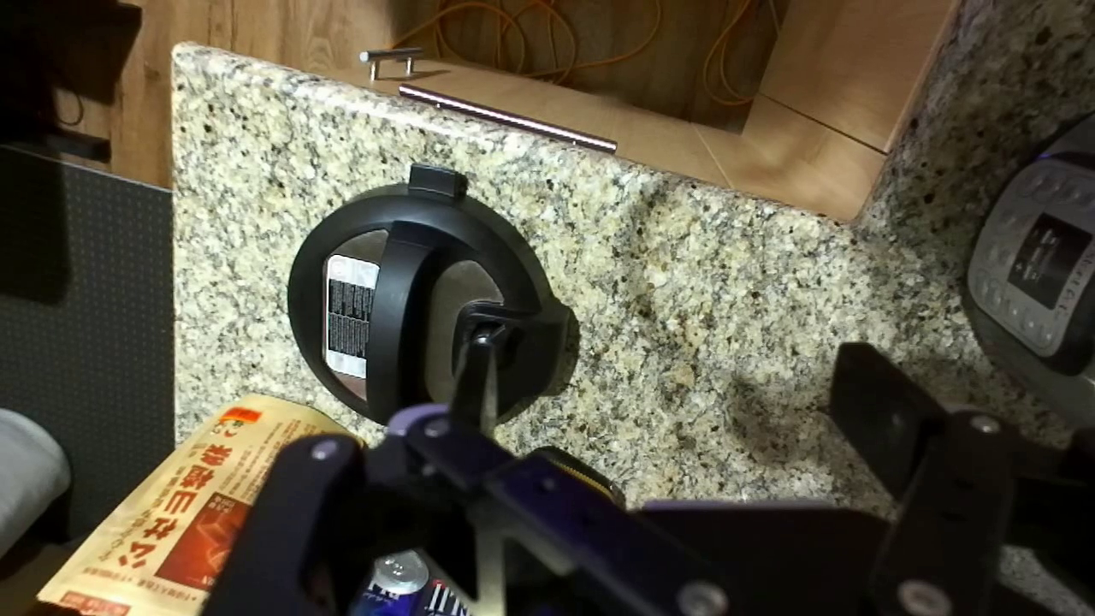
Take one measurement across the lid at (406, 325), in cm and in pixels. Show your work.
Actual size ≈ 22.2 cm
Opposite edges: (319, 381), (530, 247)
Size in the image = √((530 - 319)² + (381 - 247)²) = 250 px
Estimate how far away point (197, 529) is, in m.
0.49
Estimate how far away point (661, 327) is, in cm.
53.7
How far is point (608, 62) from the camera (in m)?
1.23
